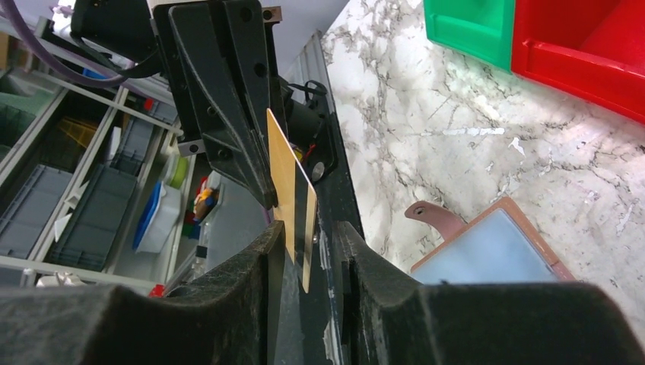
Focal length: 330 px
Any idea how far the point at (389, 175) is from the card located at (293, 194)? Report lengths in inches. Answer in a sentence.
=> Taking depth into account, the point at (389, 175) and the card located at (293, 194) are 9.4 in apart.
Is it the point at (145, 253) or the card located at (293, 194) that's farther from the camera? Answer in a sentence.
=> Checking the point at (145, 253) against the card located at (293, 194), the farther from the camera turns out to be the point at (145, 253).
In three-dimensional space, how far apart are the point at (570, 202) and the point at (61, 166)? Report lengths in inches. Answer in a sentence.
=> Measured point to point, the point at (570, 202) and the point at (61, 166) are 100.9 in apart.
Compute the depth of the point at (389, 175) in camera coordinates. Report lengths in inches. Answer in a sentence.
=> The distance between the camera and the point at (389, 175) comes out to 14.4 in.
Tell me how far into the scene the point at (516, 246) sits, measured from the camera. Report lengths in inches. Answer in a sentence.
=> Along the camera's viewing axis, the point at (516, 246) is 8.5 in out.
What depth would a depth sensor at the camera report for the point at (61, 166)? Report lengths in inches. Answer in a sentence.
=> From the viewpoint of this photo, the point at (61, 166) is 79.9 in away.
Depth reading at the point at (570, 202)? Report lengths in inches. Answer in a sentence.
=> The point at (570, 202) has a depth from the camera of 8.4 in.
